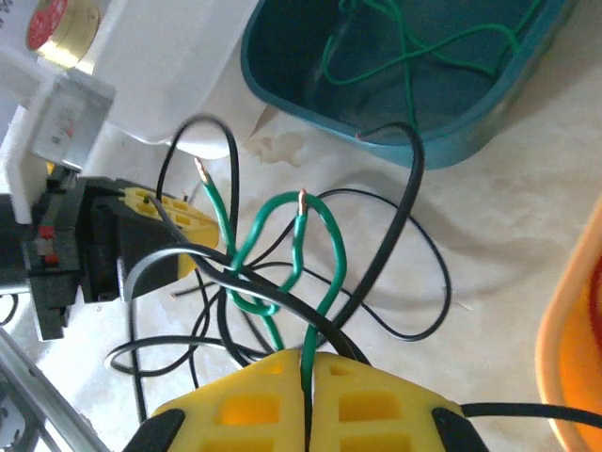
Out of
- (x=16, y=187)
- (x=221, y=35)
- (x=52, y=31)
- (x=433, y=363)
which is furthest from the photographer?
(x=52, y=31)

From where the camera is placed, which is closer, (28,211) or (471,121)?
(471,121)

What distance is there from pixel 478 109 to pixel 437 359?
5.00 inches

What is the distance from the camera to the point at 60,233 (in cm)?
17.0

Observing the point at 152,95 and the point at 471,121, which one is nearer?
the point at 471,121

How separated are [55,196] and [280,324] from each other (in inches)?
5.99

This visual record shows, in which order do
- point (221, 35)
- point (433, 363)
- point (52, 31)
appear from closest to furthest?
point (433, 363), point (221, 35), point (52, 31)

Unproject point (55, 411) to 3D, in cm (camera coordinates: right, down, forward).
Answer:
(-23.5, 17.3, 34.9)

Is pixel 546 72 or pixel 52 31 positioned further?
pixel 52 31

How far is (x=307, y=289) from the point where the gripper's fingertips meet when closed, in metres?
0.151

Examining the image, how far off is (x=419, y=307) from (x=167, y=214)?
6.22 inches

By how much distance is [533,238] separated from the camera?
0.612 feet

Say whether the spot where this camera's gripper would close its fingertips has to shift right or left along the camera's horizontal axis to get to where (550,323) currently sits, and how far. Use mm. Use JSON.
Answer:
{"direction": "right", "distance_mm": 83}

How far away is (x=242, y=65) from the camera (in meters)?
0.224

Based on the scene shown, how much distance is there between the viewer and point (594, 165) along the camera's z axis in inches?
7.12

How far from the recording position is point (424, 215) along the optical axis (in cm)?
21.7

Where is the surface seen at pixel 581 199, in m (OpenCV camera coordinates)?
(0.138, -0.015, 0.180)

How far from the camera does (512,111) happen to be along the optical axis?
0.674ft

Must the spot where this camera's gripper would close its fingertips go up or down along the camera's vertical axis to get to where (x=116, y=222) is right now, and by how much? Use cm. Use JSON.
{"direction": "up", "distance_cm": 3.9}

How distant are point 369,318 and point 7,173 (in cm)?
19.9

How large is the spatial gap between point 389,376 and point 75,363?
0.370 meters

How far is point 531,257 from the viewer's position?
0.608ft

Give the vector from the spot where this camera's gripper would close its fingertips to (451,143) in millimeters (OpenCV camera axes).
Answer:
(69, -75, 76)

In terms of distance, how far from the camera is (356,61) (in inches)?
10.26

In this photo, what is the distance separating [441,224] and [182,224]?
0.501 ft

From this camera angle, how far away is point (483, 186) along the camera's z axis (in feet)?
0.670

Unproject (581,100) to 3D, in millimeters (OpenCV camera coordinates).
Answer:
(145, -67, 190)
